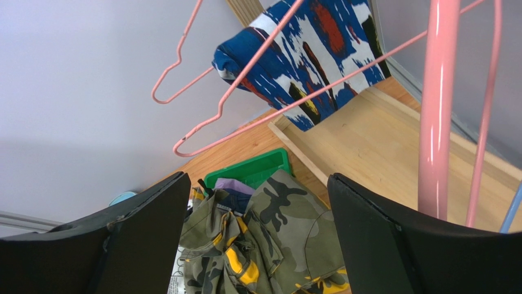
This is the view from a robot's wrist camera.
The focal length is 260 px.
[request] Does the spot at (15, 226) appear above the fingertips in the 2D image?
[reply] no
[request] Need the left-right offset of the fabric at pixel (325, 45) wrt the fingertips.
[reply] right 0.110 meters
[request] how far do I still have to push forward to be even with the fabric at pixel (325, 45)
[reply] approximately 0.317 meters
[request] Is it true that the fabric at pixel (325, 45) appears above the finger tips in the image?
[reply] yes
